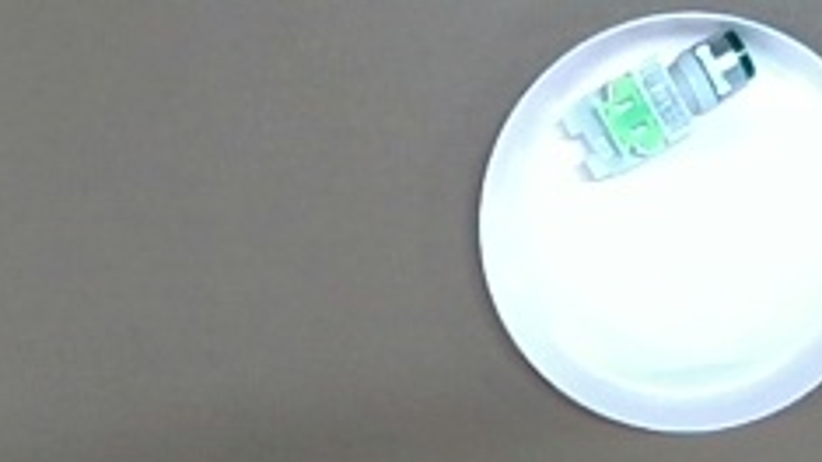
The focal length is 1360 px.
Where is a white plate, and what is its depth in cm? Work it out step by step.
Position in the image: (687, 295)
Opposite edges: (689, 15), (689, 428)
Apparent size = 428 − 15 = 413 px
True size ≈ 18.2 cm
Depth = focal length × true size / apparent size = 1360 × 18.2 / 413 = 59.9 cm
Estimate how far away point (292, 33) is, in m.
0.60
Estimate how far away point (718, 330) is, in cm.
61.9
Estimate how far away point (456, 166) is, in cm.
61.2
